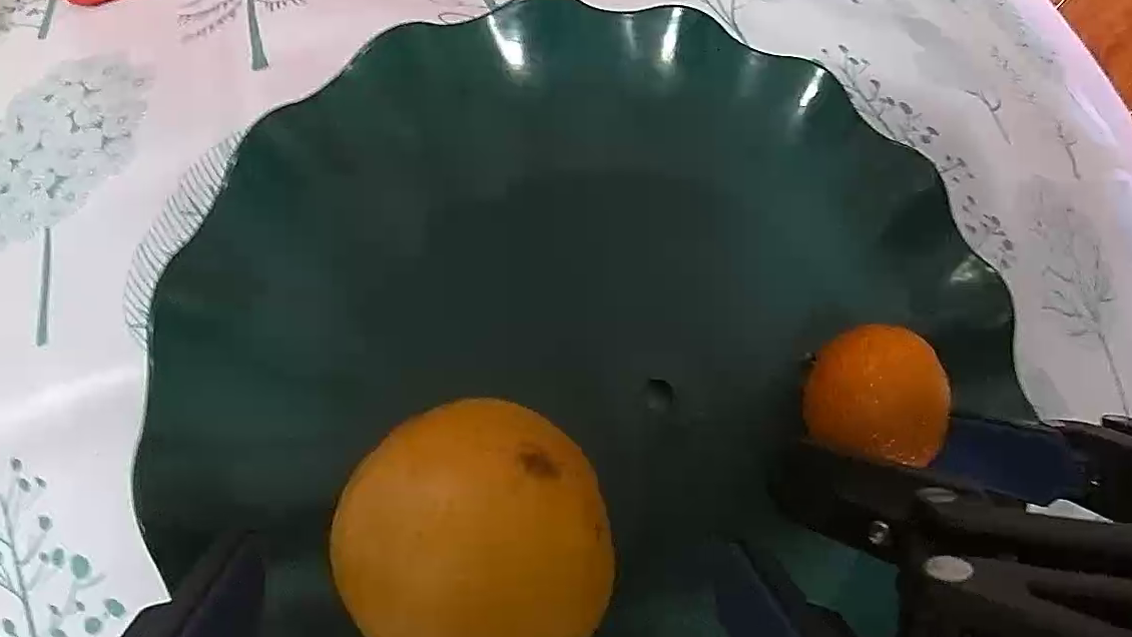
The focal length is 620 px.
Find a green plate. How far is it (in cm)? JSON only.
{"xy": [616, 224], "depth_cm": 15.9}
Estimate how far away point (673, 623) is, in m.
0.132
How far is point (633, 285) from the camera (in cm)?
15.4
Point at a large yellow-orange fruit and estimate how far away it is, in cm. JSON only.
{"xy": [472, 550], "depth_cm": 9.2}
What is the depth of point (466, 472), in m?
0.094
